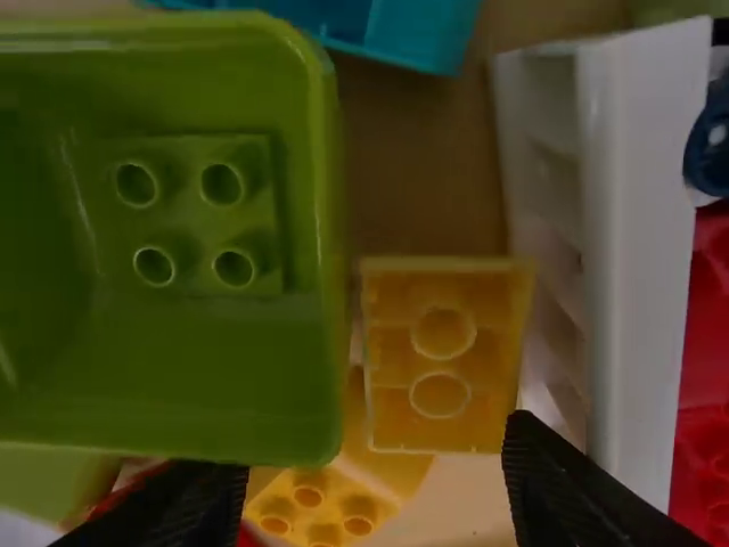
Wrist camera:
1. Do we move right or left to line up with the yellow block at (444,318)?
right
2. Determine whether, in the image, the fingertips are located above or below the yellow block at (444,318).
below
